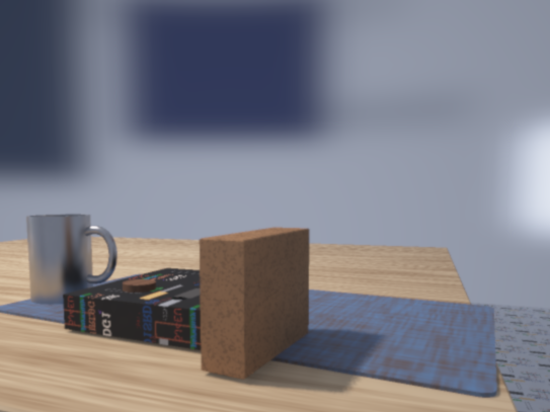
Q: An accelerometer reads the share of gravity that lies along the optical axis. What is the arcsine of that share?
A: About 1°.
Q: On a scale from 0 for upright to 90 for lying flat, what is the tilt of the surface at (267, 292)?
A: About 0°.
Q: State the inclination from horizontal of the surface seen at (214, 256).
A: About 90°.
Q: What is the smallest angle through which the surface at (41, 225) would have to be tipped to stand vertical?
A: About 0°.
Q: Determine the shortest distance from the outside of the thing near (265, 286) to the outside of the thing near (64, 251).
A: About 20.8 cm.
